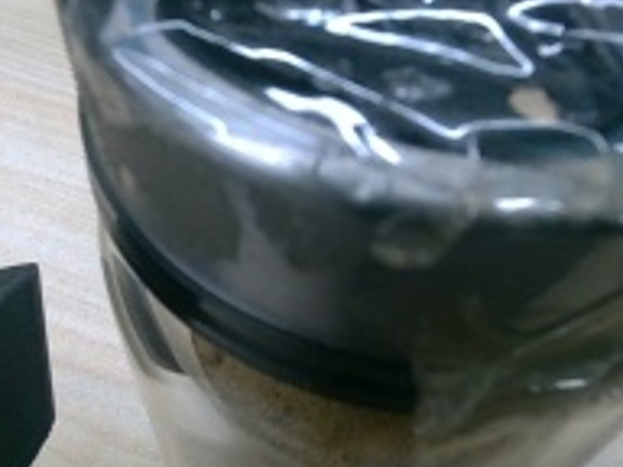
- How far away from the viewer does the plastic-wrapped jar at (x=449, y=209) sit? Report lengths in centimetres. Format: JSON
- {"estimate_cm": 4.2}
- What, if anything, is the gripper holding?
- Nothing that can be seen
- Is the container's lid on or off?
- The lid is on, so the container is shut.
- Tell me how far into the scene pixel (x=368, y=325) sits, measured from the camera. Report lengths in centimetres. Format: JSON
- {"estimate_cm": 5.0}
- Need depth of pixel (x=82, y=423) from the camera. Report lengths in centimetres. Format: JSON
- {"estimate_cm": 17.6}
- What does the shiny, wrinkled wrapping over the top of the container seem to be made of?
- It seems to be made of clear plastic film.
